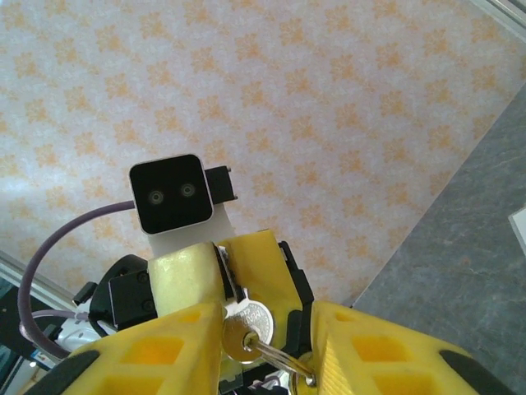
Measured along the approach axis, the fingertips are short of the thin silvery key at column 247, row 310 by 0.005 m.
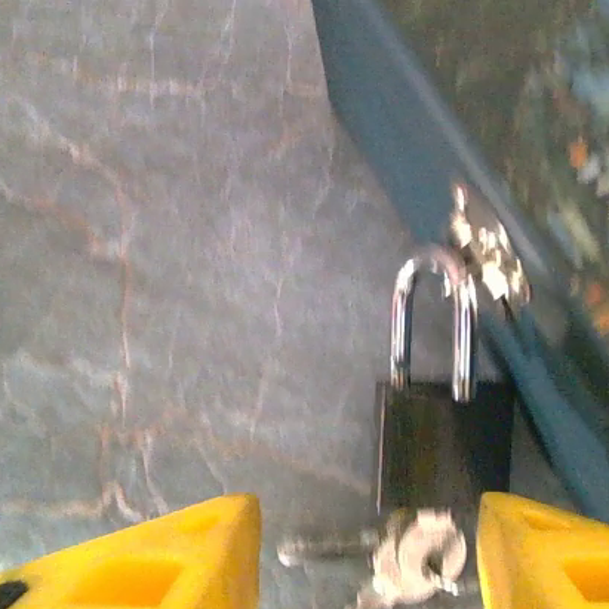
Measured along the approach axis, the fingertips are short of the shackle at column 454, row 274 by 0.032 m.
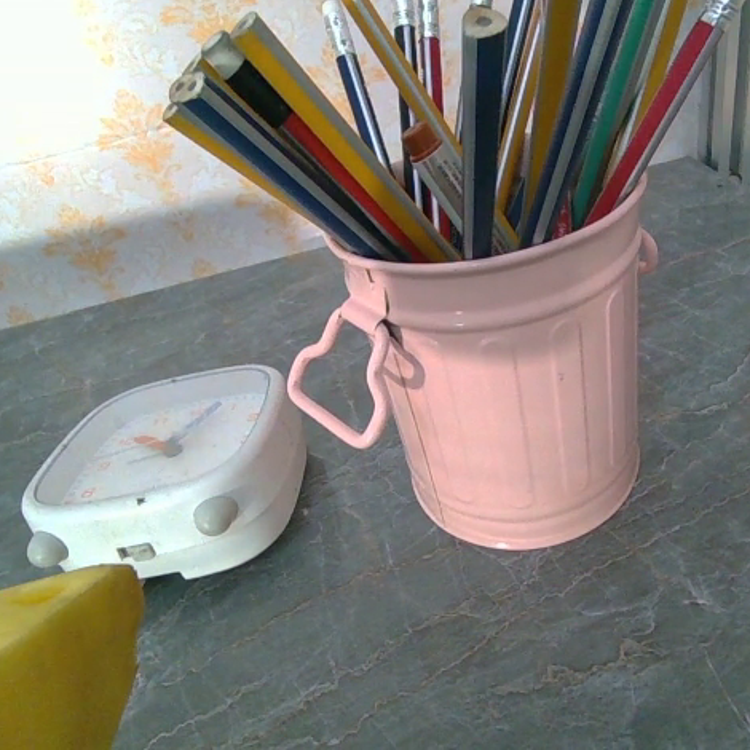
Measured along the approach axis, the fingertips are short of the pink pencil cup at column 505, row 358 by 0.082 m.
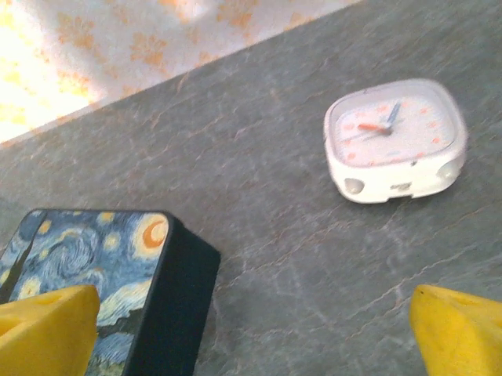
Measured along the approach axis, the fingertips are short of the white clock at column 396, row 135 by 0.144 m.
